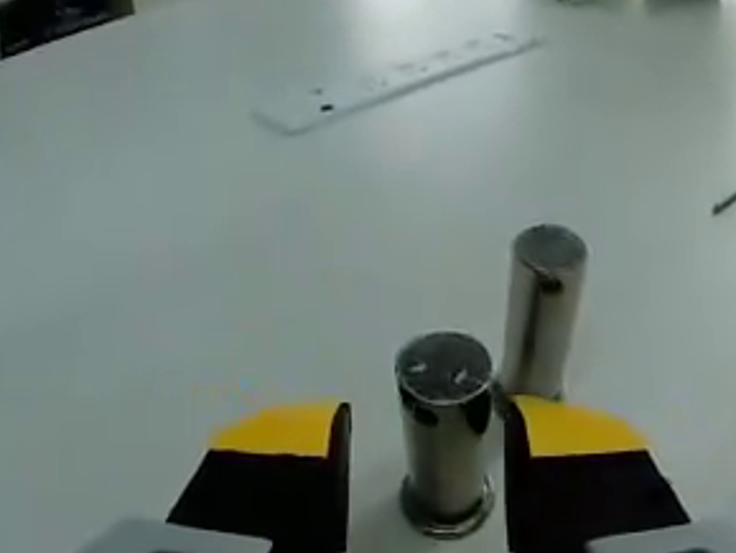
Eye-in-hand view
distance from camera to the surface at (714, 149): 28cm.
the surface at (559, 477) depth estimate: 8cm.
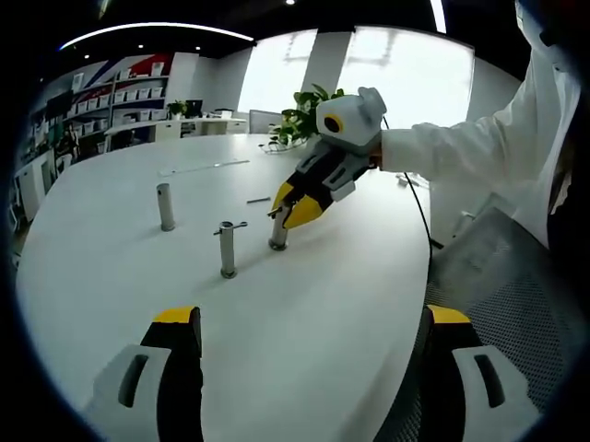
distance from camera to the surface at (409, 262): 30cm.
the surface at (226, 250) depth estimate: 18cm.
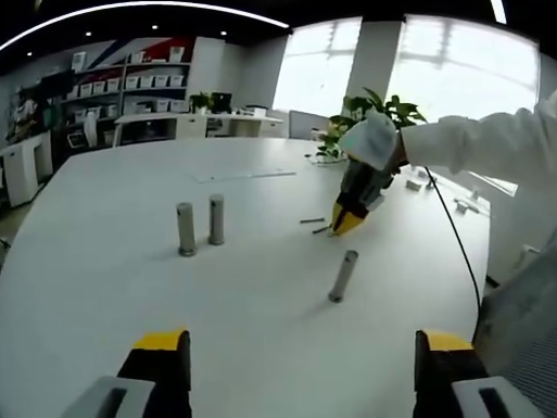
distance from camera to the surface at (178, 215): 25cm.
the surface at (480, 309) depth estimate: 23cm.
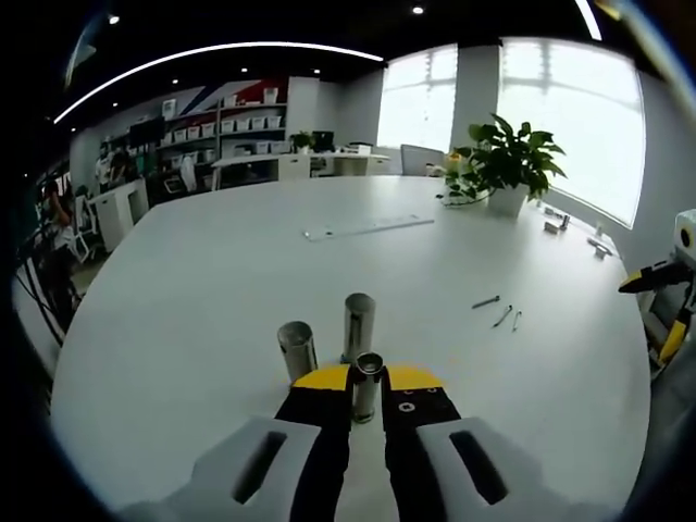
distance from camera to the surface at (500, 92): 167cm.
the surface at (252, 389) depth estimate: 14cm.
